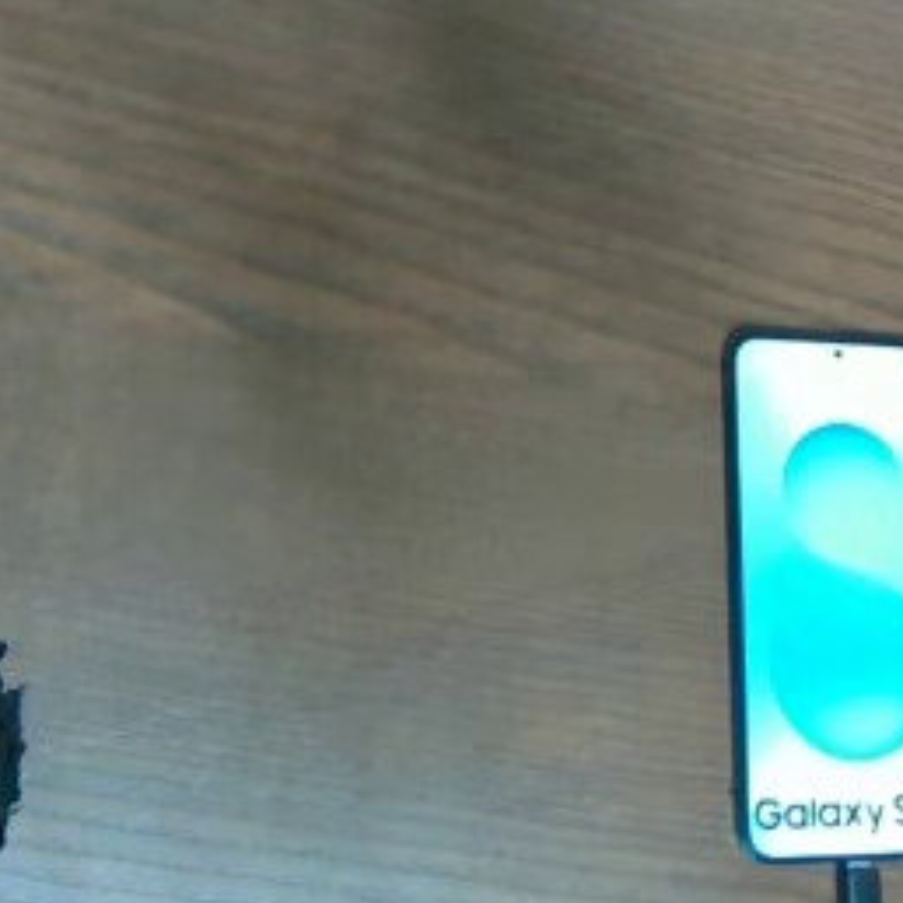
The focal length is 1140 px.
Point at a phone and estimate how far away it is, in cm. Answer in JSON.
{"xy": [852, 722], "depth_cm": 34.2}
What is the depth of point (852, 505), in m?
0.360
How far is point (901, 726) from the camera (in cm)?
34.6
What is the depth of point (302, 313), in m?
0.343
